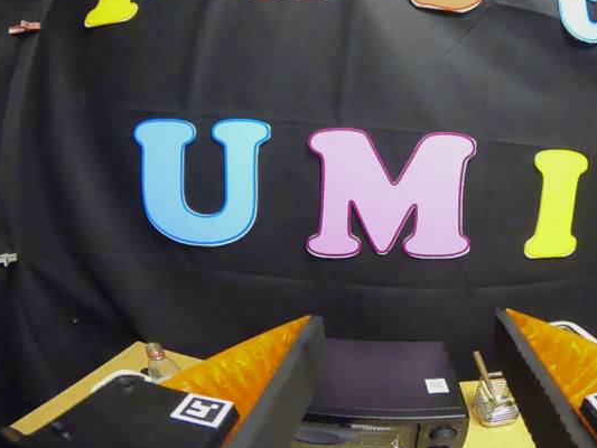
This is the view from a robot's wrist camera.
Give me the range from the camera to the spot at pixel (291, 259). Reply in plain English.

Somewhere near 80.4 cm.

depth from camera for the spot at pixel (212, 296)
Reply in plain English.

Its depth is about 84.3 cm.

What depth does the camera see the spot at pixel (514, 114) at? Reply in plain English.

Somewhere near 69.2 cm.

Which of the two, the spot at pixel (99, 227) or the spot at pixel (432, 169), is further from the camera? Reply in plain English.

The spot at pixel (99, 227) is the farther one.

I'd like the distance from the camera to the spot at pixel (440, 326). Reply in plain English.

78.0 cm from the camera.

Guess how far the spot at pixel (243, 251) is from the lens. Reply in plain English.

Its depth is about 81.7 cm.

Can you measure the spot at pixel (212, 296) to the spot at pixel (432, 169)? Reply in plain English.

Approximately 60.2 cm.

